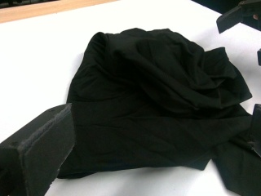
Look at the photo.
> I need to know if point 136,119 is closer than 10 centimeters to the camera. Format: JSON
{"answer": false}
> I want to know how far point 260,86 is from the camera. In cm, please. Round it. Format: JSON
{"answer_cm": 28}
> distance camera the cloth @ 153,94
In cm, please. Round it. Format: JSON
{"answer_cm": 17}
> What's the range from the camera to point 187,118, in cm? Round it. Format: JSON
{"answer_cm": 17}
